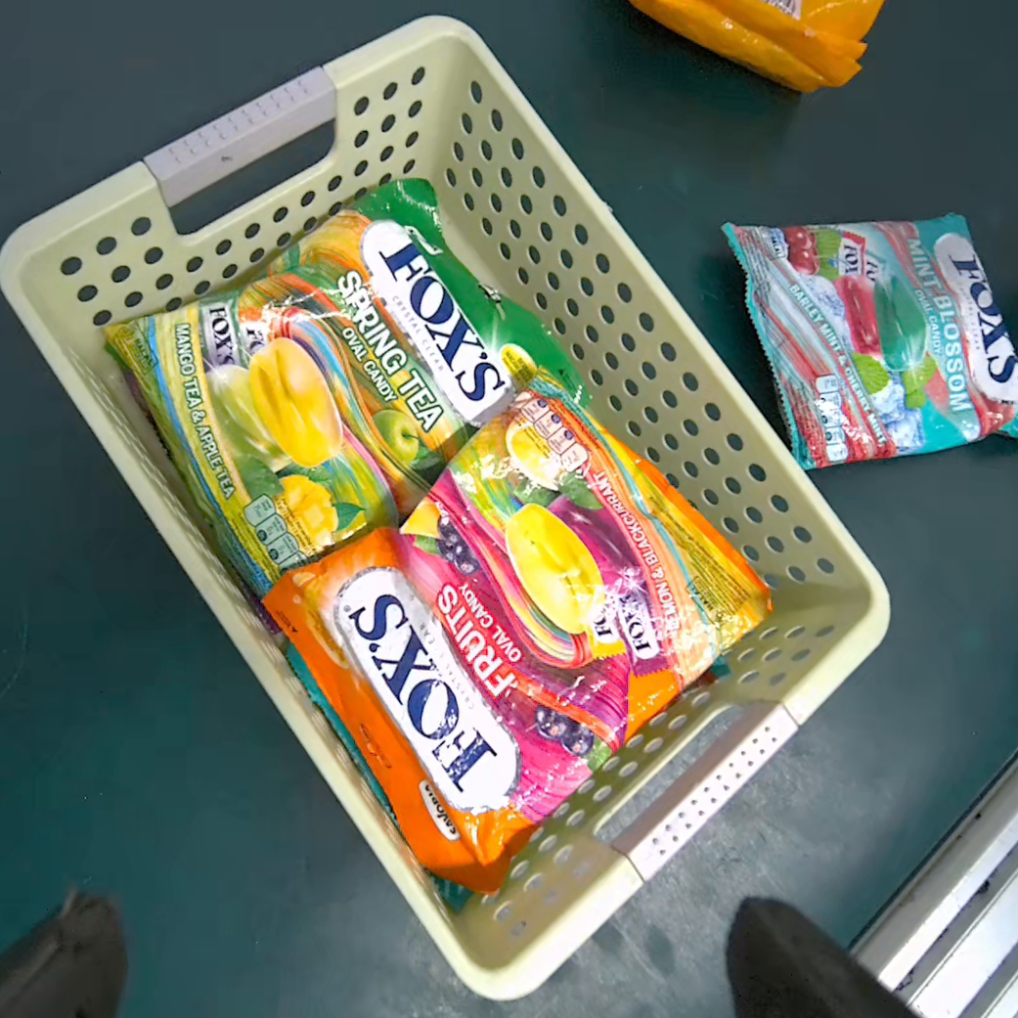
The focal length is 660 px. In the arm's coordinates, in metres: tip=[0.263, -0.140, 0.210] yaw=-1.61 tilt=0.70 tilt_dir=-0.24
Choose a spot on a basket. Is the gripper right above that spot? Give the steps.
Basket: at (427, 111)
Going straight down, the gripper lands at: (368, 818)
Gap right in the image ~ 0.024 m
Gap up in the image ~ 0.276 m
Image right, in the arm's axes = (cos(yaw), sin(yaw)) = (cos(-1.61), sin(-1.61)) = (-0.039, -0.999)
Image up, in the arm's axes = (-sin(yaw), cos(yaw)) = (0.999, -0.039)
Move = gap right * image right + gap up * image up = 0.024 * (-0.039, -0.999) + 0.276 * (0.999, -0.039) = (0.275, -0.035) m
Target = tip + move = (0.263, -0.140) + (0.275, -0.035) = (0.538, -0.175) m
Length of the move = sqrt(0.275**2 + (-0.035)**2) = 0.277 m
Lined up (within 0.02 m)? 0.277 >= 0.02, so no
